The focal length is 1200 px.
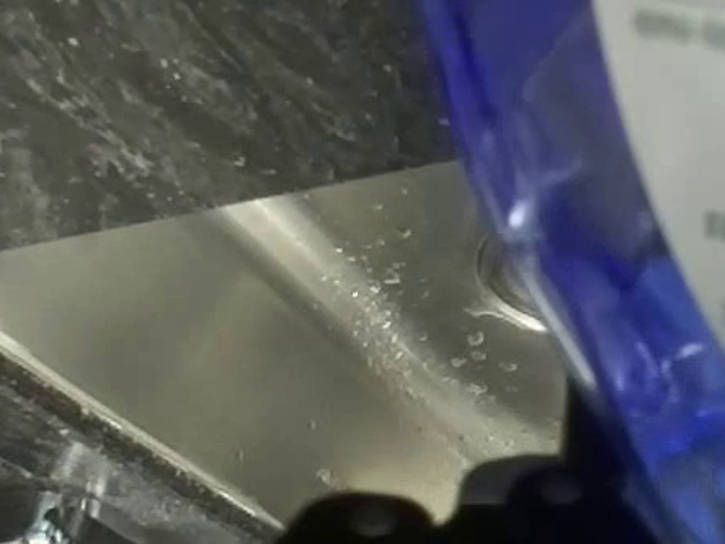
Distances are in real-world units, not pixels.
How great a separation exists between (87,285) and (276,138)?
136mm

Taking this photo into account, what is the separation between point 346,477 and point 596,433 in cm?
48.7

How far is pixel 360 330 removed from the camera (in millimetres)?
617

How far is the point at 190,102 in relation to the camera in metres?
0.286

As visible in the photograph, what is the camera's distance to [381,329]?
61.8 centimetres

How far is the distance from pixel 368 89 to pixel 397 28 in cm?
2.1

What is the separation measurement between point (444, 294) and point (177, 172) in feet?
0.978

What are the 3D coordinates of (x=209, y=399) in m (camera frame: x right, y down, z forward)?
(-0.060, 0.052, 0.514)

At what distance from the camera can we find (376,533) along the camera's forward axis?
115 mm

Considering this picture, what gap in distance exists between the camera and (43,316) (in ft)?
1.339

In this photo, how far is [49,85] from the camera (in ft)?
0.956

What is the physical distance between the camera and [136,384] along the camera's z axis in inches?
18.56

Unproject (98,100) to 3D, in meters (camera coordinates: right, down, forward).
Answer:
(-0.058, -0.039, 0.293)

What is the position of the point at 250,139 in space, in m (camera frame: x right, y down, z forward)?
(-0.025, -0.031, 0.294)

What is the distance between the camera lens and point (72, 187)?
12.78 inches

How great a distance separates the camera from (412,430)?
670 millimetres
